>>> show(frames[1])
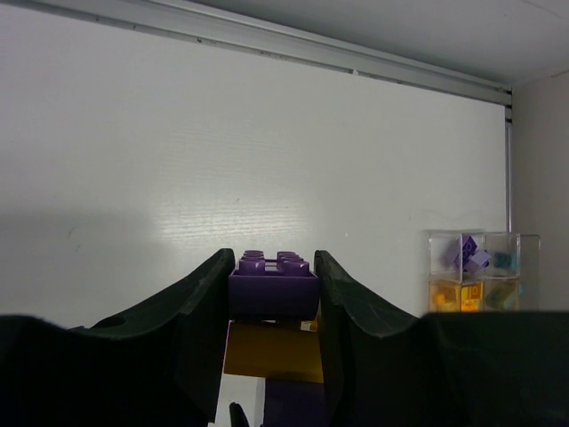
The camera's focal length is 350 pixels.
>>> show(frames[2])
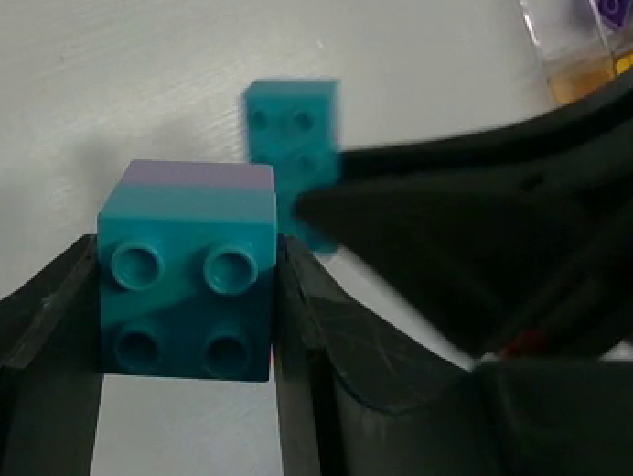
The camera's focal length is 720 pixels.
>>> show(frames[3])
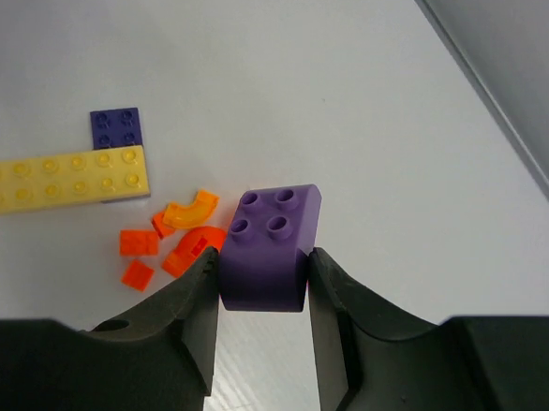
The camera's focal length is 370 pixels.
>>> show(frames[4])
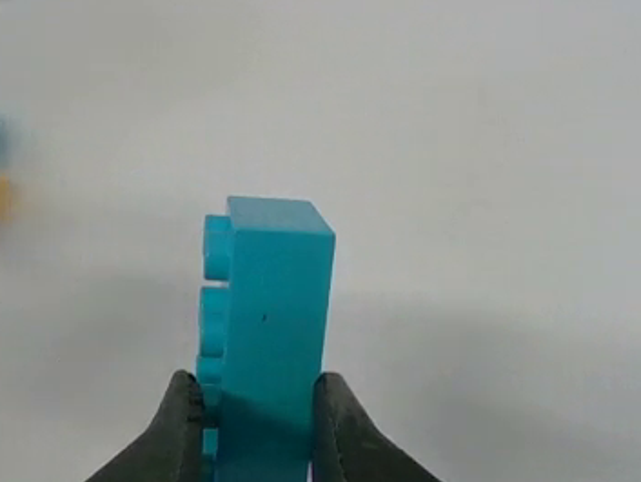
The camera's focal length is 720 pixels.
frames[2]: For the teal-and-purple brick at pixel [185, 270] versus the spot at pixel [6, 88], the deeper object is the spot at pixel [6, 88].
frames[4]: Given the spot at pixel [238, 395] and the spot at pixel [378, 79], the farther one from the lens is the spot at pixel [378, 79].
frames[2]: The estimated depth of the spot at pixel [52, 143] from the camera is 40 centimeters.
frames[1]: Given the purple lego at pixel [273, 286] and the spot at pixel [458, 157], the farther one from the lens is the spot at pixel [458, 157].
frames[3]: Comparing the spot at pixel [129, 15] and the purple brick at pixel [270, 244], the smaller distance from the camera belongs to the purple brick at pixel [270, 244].
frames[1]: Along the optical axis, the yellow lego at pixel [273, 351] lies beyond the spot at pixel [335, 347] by 4 centimeters.
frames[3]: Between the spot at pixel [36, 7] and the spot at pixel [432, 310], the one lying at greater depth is the spot at pixel [432, 310].
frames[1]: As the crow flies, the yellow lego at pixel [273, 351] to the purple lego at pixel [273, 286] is 2 centimeters.
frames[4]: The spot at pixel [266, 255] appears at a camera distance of 13 centimeters.
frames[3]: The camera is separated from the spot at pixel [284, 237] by 14 centimeters.
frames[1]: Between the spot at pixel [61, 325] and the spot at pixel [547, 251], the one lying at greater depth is the spot at pixel [547, 251].
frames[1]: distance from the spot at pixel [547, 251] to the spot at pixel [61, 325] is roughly 85 centimeters
